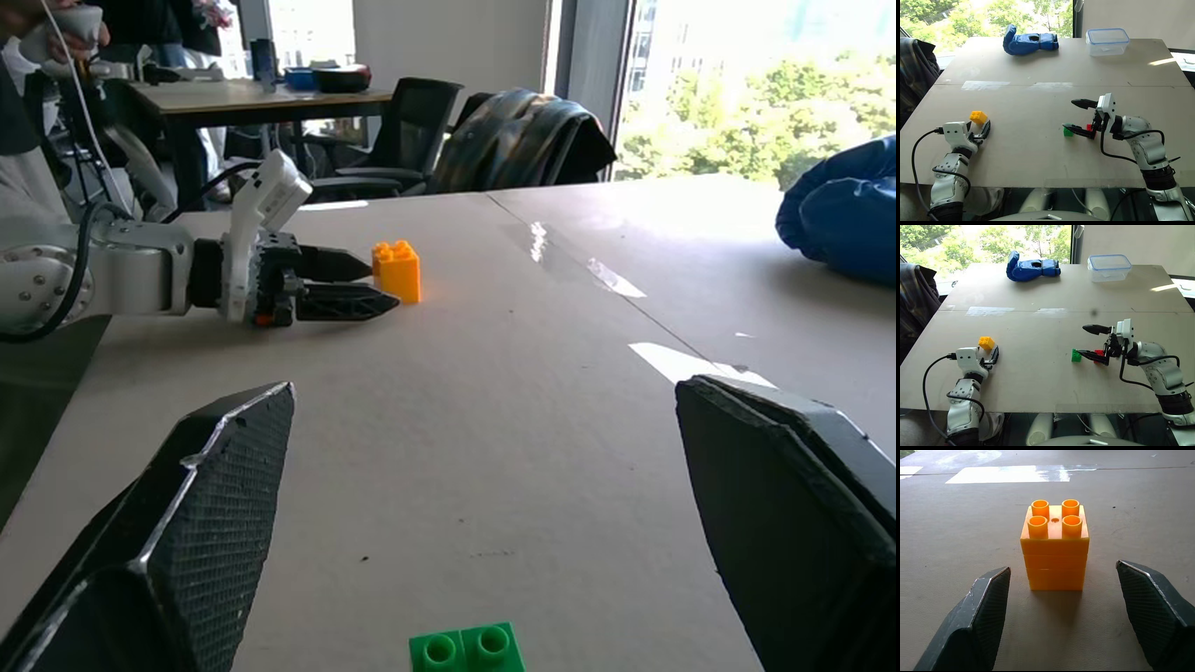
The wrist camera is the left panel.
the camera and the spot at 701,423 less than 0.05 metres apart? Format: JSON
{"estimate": false}
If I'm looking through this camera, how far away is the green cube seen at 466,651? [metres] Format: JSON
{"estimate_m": 0.154}
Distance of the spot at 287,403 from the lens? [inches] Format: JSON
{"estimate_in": 4.0}
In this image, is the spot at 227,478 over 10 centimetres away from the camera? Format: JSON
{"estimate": false}
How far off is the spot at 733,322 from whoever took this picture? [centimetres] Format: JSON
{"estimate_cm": 42.7}
